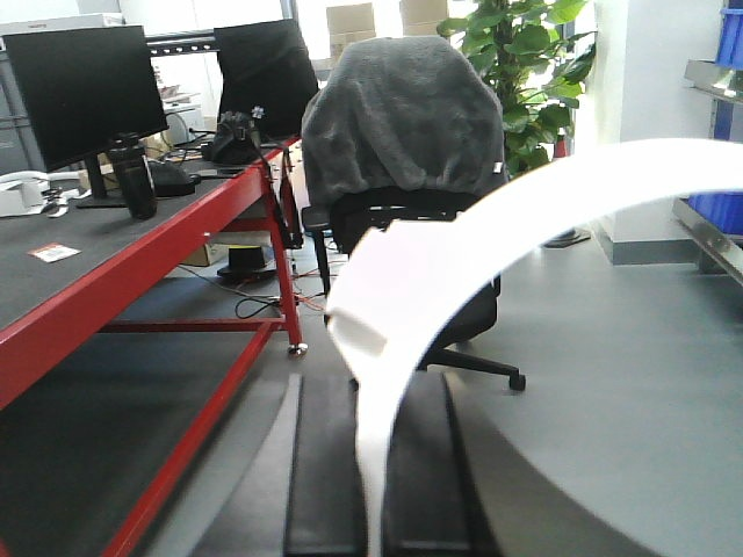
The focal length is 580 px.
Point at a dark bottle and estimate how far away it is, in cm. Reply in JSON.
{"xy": [128, 153], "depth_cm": 135.7}
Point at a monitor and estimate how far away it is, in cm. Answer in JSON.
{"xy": [86, 81], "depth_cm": 147.4}
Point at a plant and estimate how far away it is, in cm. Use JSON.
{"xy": [517, 45], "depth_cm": 253.3}
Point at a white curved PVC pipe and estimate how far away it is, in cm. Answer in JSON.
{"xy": [409, 277], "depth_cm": 9.6}
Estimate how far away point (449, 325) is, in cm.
147.8
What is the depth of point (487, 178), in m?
1.759
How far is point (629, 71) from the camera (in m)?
2.183
